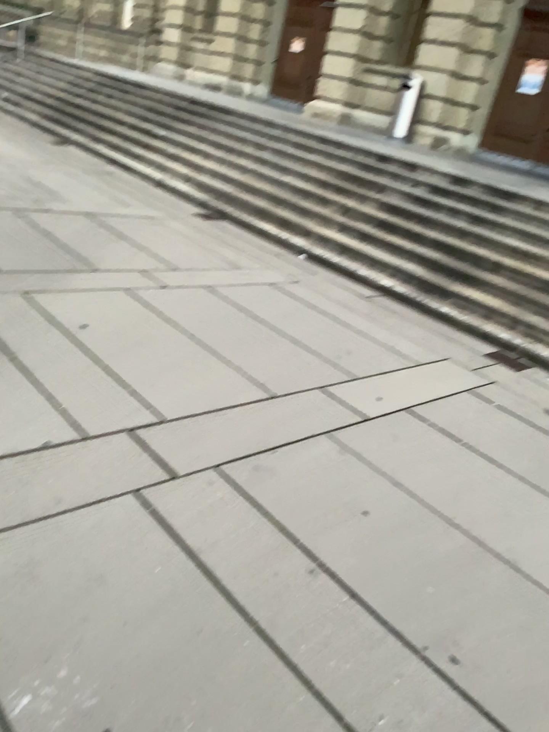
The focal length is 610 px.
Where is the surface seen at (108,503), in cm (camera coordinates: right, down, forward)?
(-62, 55, 229)

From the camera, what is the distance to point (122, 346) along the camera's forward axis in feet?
12.0

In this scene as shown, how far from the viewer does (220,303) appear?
475 centimetres

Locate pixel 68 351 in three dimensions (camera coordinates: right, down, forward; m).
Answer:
(-1.15, -0.04, 3.41)

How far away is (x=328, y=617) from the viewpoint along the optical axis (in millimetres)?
2025

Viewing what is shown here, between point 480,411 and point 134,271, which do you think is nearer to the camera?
point 480,411

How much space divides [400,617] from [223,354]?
2.15 metres

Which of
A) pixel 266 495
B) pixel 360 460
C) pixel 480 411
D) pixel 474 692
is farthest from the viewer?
pixel 480 411

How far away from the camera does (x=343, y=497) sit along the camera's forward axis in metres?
2.69

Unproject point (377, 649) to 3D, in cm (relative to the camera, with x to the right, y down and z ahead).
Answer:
(33, 94, 195)

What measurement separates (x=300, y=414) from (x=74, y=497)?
1407 mm

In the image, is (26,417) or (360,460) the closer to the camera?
(26,417)

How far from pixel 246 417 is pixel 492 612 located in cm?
148

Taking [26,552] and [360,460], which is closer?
[26,552]

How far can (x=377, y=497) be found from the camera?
9.05 ft

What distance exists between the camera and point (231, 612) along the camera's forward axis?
1948 mm

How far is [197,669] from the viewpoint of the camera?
5.67 ft

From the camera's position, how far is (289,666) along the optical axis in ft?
5.94

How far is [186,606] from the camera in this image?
1926 millimetres

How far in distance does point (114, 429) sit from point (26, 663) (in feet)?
4.10

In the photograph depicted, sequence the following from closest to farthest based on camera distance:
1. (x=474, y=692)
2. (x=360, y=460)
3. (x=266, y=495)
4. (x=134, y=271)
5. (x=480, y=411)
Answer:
1. (x=474, y=692)
2. (x=266, y=495)
3. (x=360, y=460)
4. (x=480, y=411)
5. (x=134, y=271)

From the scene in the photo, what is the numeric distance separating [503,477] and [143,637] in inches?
84.5

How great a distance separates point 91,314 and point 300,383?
1.45 metres
